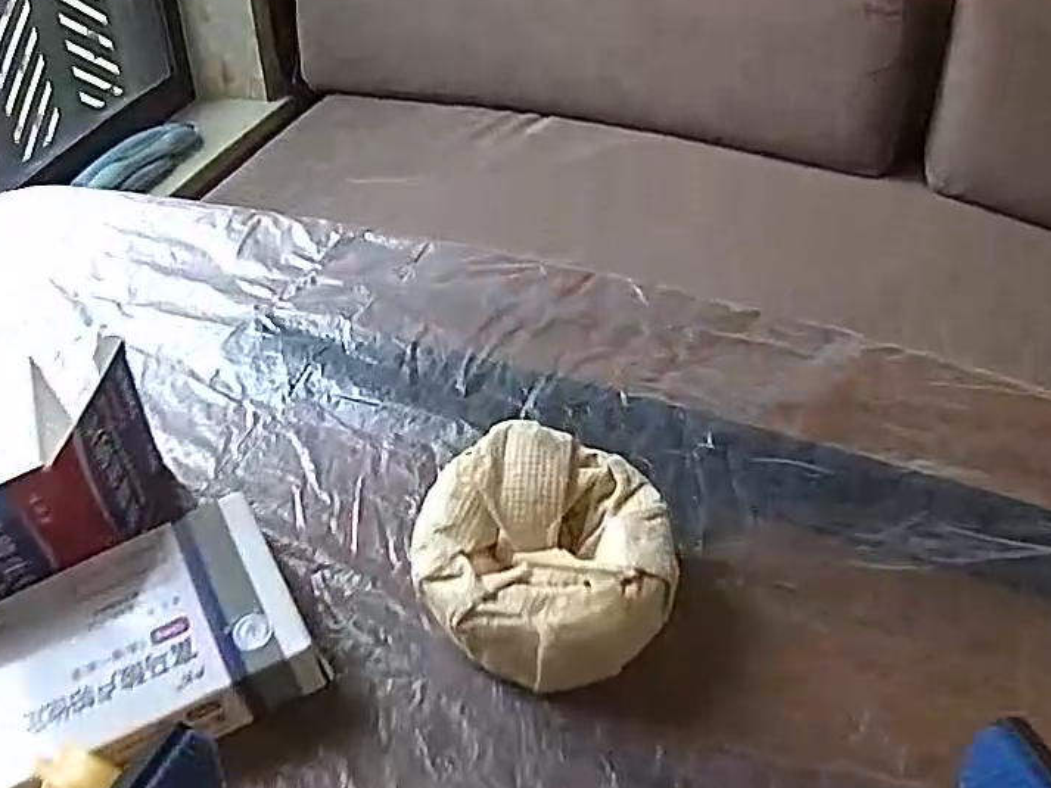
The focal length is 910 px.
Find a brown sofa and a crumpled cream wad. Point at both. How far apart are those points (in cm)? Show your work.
Brown sofa: at (643, 25), depth ~ 110.7 cm
Crumpled cream wad: at (547, 570), depth ~ 18.2 cm
Offset across the image ~ 64.4 cm
Depth offset = 110.7 - 18.2 = 92.5 cm
Total distance = sqrt(offset across the image**2 + depth offset**2) = sqrt(64.4**2 + 92.5**2) = 112.7 cm
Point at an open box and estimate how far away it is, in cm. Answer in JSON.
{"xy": [9, 526], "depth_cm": 17.1}
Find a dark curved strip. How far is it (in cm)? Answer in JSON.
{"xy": [717, 452], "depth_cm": 23.3}
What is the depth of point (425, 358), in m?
0.253
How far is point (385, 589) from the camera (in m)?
0.203
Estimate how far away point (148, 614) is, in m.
0.175
